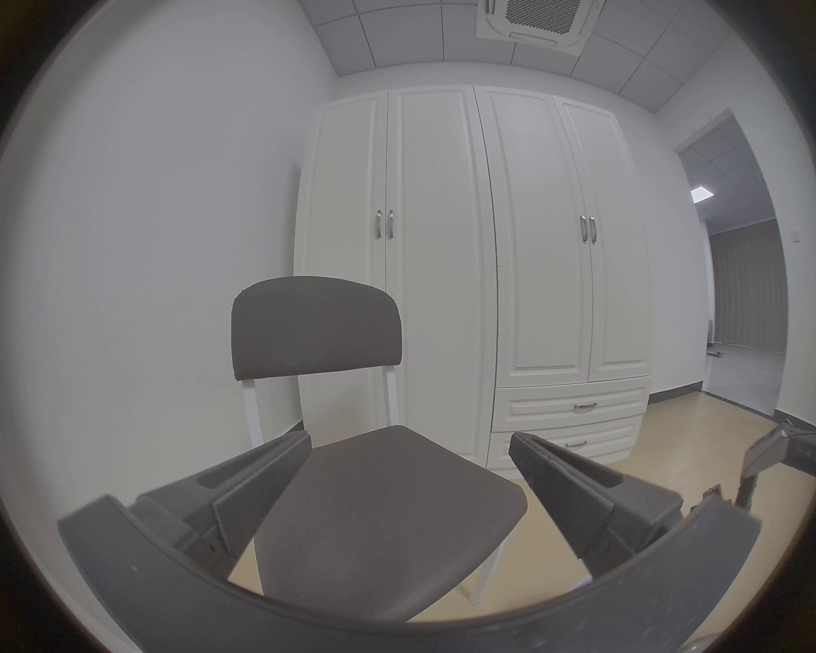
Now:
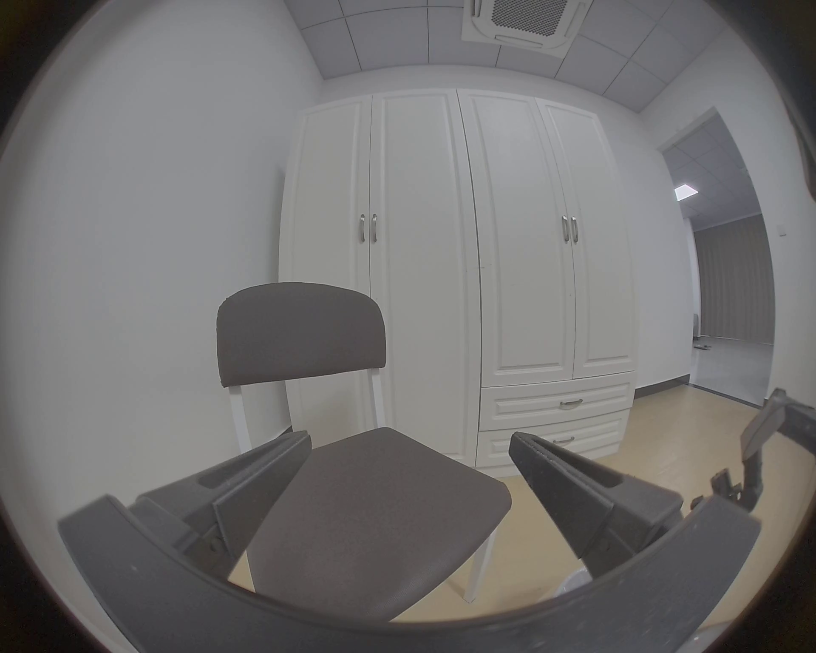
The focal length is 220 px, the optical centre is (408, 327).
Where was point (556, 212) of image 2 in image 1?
[575, 211]
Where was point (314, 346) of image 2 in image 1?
[329, 341]
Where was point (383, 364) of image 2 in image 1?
[398, 361]
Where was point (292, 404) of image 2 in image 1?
[304, 400]
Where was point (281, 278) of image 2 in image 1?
[296, 273]
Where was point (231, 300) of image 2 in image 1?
[246, 293]
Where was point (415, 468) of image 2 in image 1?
[428, 467]
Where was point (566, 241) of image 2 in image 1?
[584, 241]
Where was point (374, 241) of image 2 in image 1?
[390, 238]
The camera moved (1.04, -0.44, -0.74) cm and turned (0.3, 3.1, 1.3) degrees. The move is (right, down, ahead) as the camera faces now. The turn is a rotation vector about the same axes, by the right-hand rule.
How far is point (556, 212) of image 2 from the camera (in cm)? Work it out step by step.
Same point in image 1: (575, 211)
Lens distortion: too large to triangulate
Depth by eye ~ 71.5 cm
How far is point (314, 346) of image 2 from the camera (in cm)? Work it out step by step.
Same point in image 1: (329, 341)
Lens distortion: small
With the camera's turn undone = (329, 341) rotated by (-0.3, -3.1, -1.3) degrees = (316, 344)
Disparity in x = 316 - 314 = 2 px, too small to triangulate
Depth by eye ~ 44.8 cm
